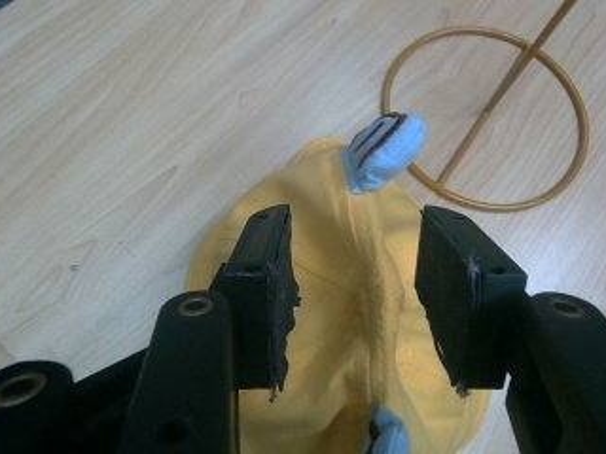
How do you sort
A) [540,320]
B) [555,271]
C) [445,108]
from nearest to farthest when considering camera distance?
[540,320] < [555,271] < [445,108]

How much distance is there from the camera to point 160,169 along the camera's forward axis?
291 mm

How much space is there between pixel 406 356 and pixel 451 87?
0.23 m

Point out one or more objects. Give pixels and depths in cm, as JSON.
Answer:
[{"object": "yellow cap", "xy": [343, 313], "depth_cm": 14.9}]

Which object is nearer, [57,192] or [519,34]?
[57,192]

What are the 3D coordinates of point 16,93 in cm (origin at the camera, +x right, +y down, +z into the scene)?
(-20.8, -9.7, 30.4)

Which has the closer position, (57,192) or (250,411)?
(250,411)

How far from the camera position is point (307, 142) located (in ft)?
0.98

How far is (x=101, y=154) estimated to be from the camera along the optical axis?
0.29 meters

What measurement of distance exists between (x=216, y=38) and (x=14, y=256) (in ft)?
0.69

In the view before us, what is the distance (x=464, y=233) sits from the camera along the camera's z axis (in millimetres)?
89

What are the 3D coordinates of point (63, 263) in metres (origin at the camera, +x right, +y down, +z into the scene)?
(-0.155, 0.024, 0.270)

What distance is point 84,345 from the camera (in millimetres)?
256

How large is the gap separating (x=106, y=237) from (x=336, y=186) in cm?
18.1

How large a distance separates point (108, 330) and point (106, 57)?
0.665 feet

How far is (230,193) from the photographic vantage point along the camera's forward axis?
11.29 inches

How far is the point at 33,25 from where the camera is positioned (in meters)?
0.32

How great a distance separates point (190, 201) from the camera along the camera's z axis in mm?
285
